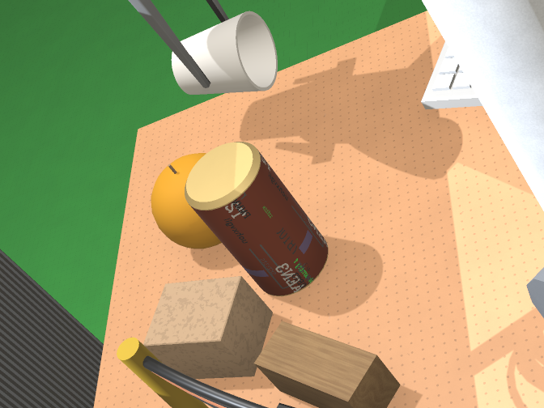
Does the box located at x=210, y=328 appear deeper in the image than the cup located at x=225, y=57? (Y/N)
N
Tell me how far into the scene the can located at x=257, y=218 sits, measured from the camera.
around 79.1 cm
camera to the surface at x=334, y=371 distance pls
around 72.9 cm
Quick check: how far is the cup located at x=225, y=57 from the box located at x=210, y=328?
around 26.3 cm
